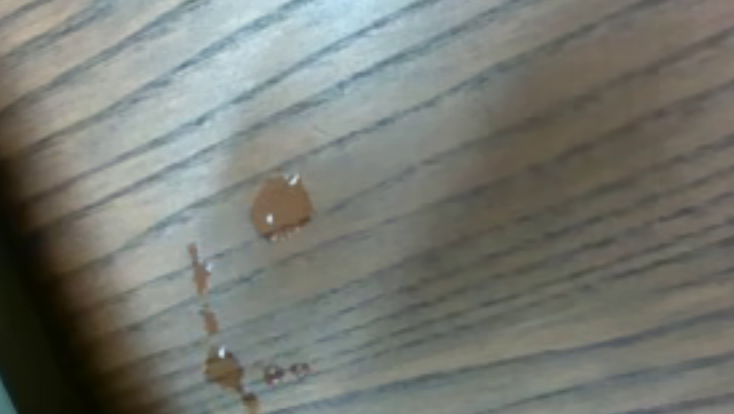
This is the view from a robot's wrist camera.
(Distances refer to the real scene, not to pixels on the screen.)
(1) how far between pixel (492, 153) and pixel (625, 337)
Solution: Around 1.9 in.
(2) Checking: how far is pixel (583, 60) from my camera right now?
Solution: About 7.2 in from the camera.
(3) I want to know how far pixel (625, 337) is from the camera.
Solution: About 7.7 in from the camera.
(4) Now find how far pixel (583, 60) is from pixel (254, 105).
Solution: Roughly 2.7 in in a straight line.
